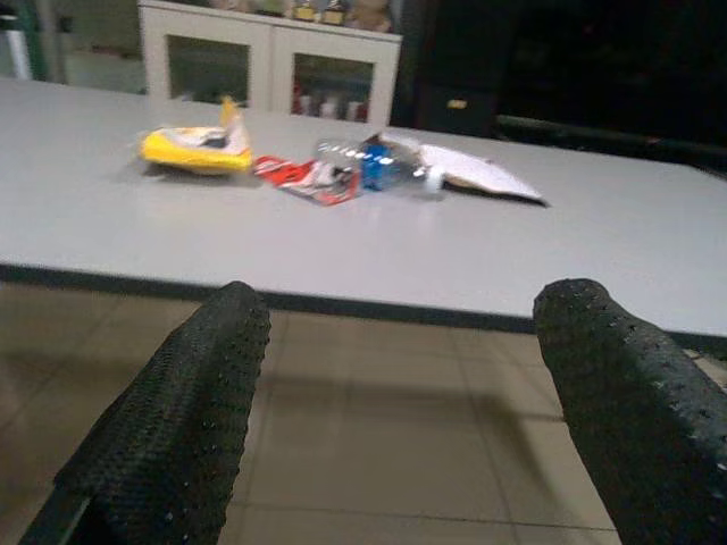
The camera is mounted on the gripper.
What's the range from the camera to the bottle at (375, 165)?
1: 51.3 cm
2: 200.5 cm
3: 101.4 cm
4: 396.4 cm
1: 51.3 cm
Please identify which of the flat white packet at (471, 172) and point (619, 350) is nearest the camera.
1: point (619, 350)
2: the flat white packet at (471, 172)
1: point (619, 350)
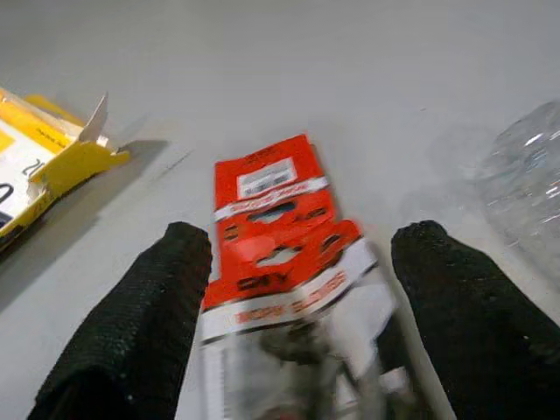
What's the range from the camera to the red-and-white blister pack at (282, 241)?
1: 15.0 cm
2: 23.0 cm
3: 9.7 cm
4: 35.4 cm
1: 15.0 cm
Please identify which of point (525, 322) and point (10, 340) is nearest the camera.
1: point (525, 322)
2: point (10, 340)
1: point (525, 322)
